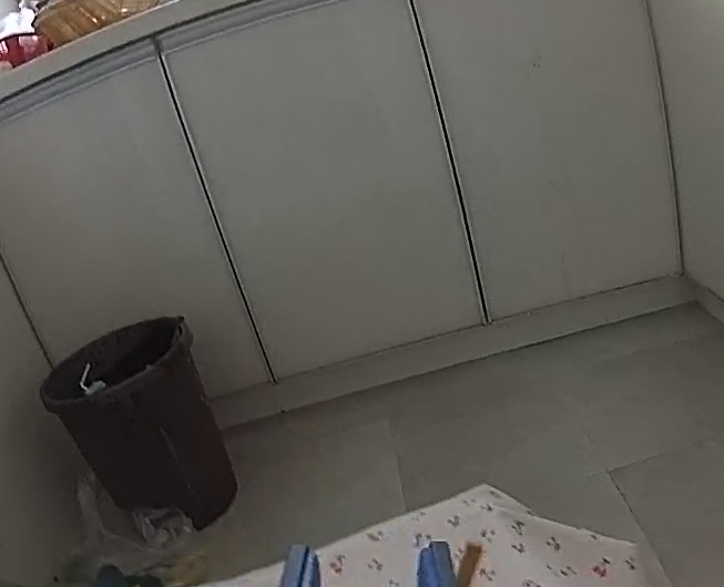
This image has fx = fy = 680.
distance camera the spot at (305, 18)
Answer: It's roughly 103.7 cm from the lens.
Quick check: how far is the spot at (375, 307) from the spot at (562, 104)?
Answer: Looks like 49.1 cm.
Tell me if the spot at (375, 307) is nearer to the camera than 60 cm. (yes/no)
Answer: no
